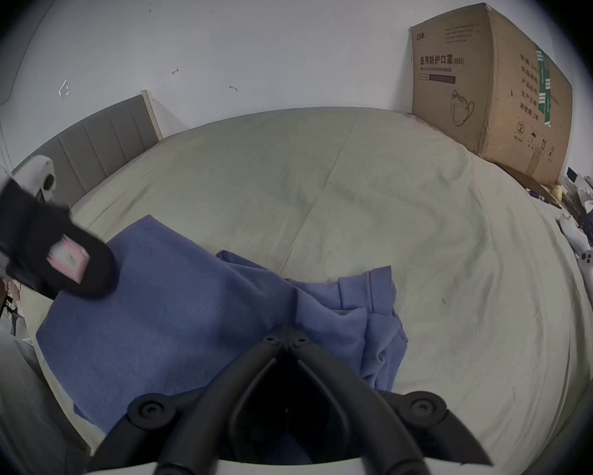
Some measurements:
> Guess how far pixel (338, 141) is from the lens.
roughly 37.3 cm
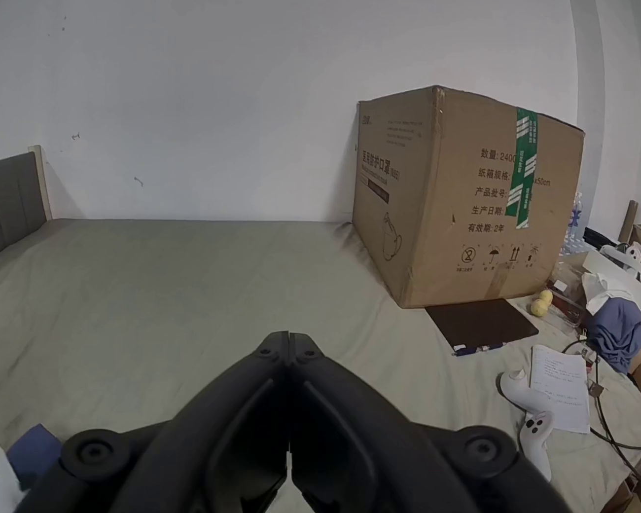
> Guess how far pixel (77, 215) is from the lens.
roughly 100.1 cm
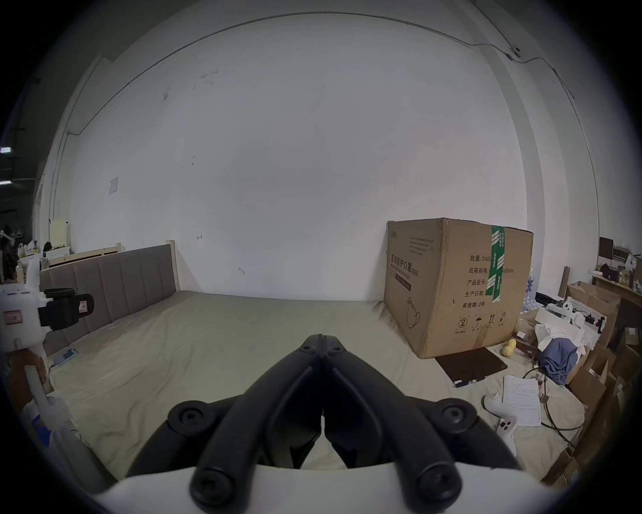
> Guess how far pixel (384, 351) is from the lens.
roughly 63.1 cm
